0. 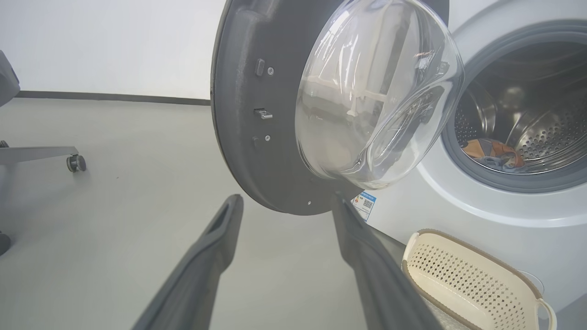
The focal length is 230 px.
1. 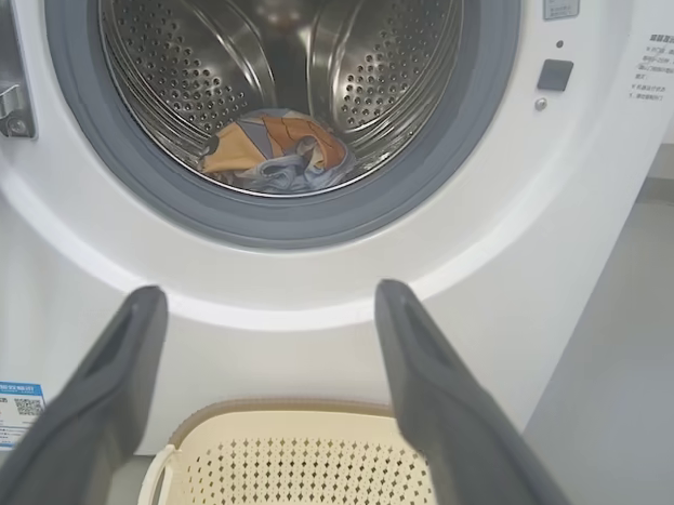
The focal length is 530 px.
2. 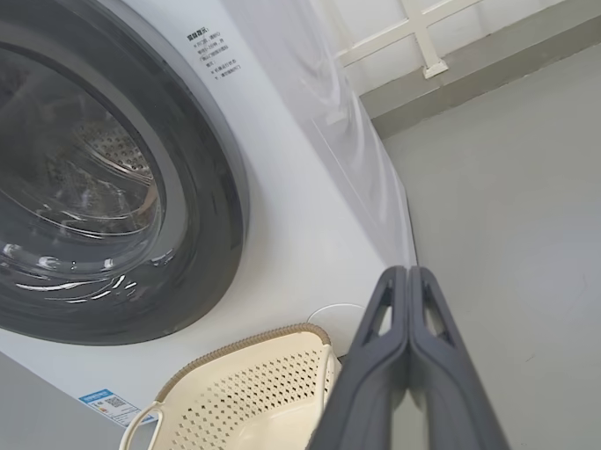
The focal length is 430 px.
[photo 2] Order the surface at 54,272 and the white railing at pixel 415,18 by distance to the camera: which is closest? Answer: surface at 54,272
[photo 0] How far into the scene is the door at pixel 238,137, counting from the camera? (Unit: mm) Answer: 246
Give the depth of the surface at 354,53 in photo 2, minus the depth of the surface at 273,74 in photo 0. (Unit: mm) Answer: 851
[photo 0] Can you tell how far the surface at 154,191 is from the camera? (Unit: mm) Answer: 779
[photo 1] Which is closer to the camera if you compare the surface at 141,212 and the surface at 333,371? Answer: surface at 141,212
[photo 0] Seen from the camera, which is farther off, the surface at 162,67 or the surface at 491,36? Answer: surface at 162,67
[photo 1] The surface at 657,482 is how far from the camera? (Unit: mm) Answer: 648
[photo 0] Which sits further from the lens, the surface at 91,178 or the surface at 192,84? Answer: surface at 192,84
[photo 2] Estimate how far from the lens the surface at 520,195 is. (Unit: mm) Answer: 713
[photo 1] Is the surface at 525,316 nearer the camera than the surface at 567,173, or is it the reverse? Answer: surface at 567,173
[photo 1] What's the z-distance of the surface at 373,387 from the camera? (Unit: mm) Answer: 522
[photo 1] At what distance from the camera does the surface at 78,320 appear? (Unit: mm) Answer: 444
